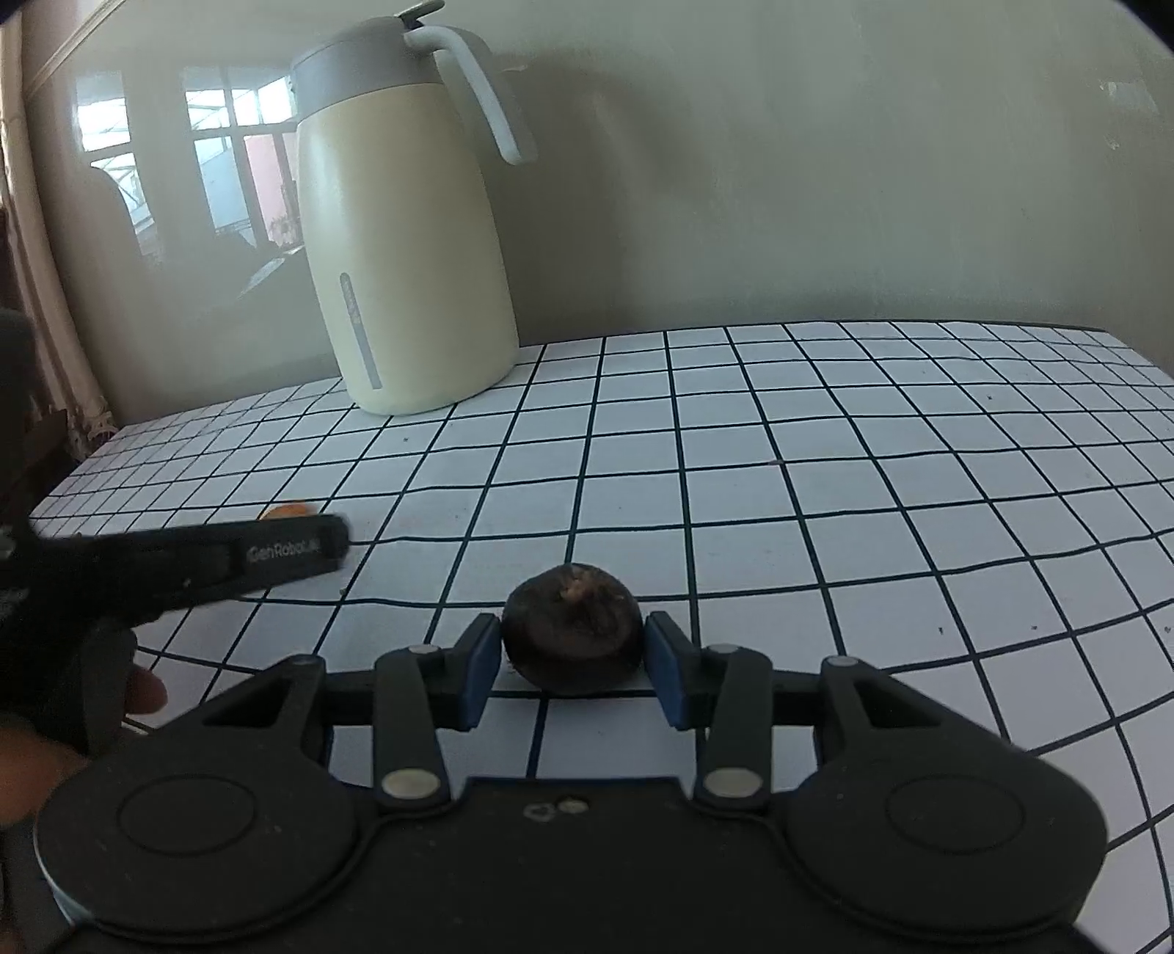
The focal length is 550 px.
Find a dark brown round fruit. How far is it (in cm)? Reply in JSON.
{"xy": [573, 624], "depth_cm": 13.2}
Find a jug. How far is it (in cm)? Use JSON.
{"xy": [412, 257], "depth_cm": 29.5}
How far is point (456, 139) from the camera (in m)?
0.28
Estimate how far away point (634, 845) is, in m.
0.05
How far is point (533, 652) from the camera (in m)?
0.13
